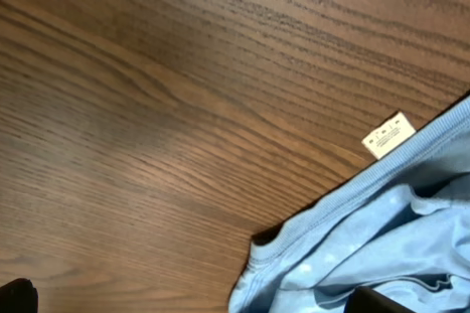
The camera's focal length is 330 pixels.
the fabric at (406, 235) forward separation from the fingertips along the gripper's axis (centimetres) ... 12.4
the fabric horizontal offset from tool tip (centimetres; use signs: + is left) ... -15.5
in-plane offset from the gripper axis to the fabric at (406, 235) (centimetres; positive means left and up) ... (-15.5, -6.6)
